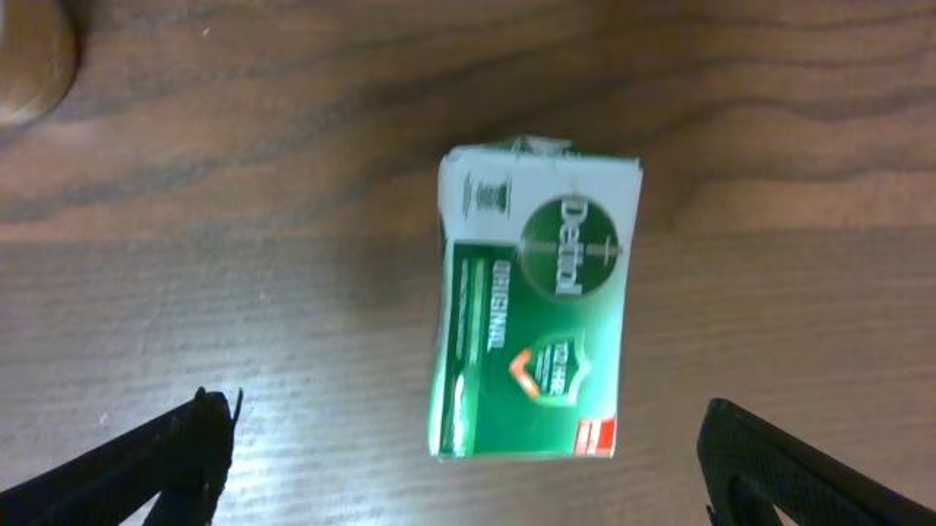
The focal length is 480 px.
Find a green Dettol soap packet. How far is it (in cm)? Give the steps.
Pixel: (537, 199)
Edge pixels: (528, 457), (542, 139)
Apparent size = sqrt((542 - 528)^2 + (457 - 139)^2) = 318 px
Actual size: about 8.9 cm
Distance = focal length * actual size / apparent size = 480 * 8.9 / 318 = 13.4 cm
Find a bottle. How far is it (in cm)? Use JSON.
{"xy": [37, 37], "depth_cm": 12.2}
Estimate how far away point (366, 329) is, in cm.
15.3
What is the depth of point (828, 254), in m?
0.17
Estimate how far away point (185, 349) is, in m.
0.15
